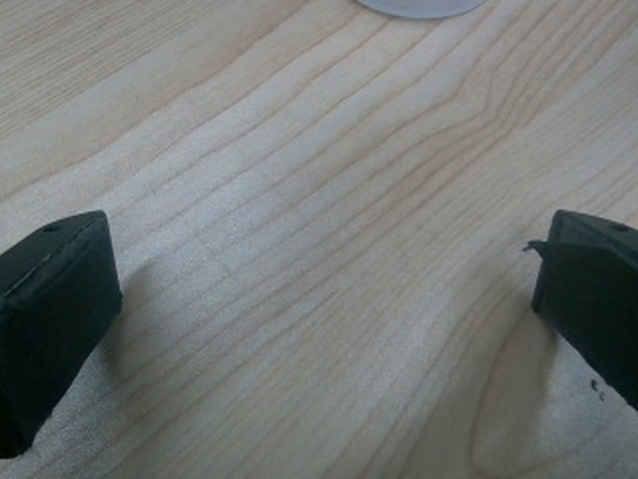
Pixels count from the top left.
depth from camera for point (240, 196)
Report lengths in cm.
10.6 cm
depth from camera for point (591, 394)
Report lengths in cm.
9.4 cm
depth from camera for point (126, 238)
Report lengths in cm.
10.1 cm
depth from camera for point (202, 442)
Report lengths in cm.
8.5 cm
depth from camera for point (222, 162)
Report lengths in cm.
11.0 cm
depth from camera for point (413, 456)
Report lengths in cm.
8.7 cm
